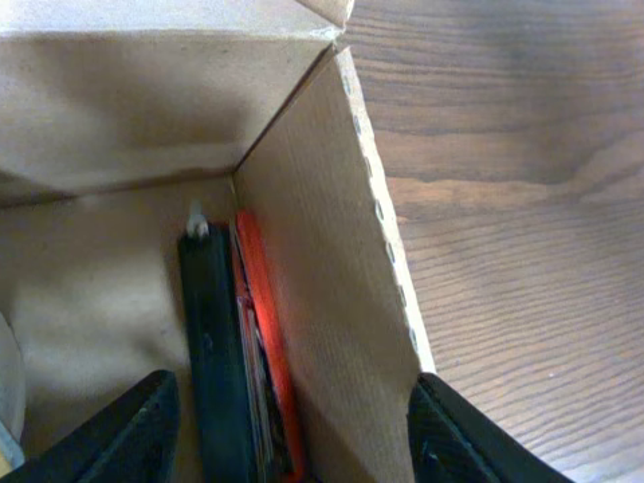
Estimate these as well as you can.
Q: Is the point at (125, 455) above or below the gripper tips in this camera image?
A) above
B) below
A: B
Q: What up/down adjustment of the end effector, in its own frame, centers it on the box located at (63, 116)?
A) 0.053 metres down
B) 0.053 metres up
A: B
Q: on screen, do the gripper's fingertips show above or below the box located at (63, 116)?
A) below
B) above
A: A
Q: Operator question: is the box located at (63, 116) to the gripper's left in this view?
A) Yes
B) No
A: A
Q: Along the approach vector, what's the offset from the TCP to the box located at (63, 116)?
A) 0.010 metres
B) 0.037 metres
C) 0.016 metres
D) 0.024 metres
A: B
